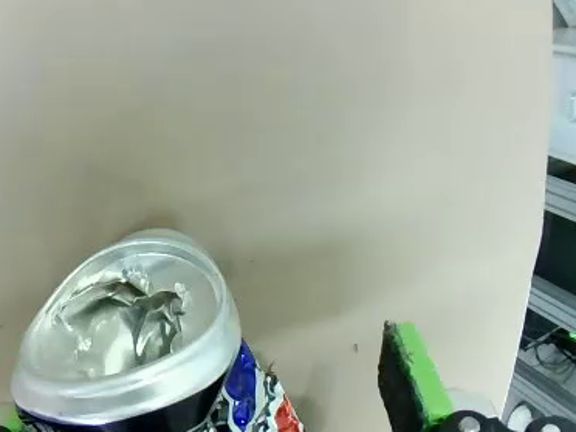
**Can you tell how far point (x=61, y=96) is from the camera, in cm? Digits only.**
12.4

**How far off is the can near (x=143, y=346) from whoever took this picture, in cm? Digits only.**
11.7

**What's the camera depth reading for point (x=30, y=42), in cm? Digits only.**
11.6

**whats closer to the camera point (x=47, y=144) or point (x=525, y=37)**
point (x=47, y=144)

